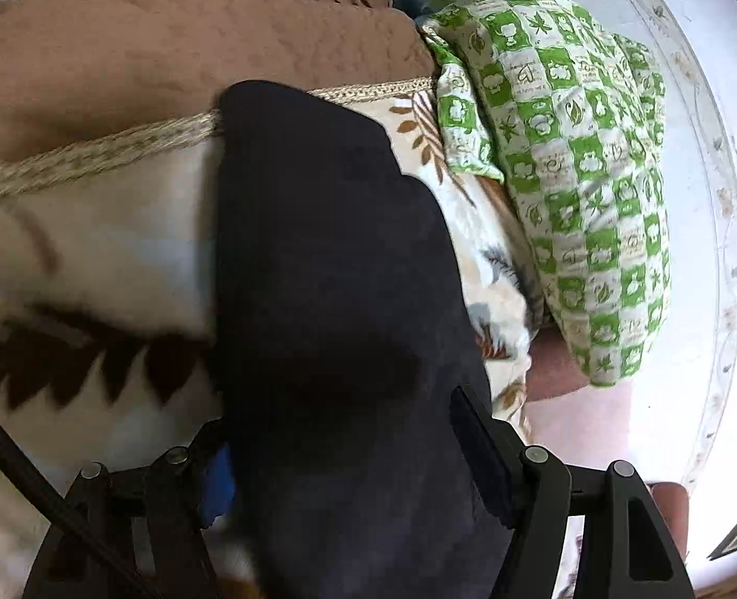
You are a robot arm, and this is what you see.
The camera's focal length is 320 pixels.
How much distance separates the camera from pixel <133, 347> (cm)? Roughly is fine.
roughly 8 centimetres

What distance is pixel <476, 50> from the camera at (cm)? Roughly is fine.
roughly 23 centimetres

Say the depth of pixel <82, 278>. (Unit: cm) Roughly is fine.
roughly 7 centimetres

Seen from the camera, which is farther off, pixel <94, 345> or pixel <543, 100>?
pixel <543, 100>

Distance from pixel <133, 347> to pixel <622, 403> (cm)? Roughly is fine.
roughly 69 centimetres

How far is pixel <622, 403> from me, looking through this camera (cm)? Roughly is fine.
roughly 45 centimetres

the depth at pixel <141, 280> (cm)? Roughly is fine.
roughly 8 centimetres

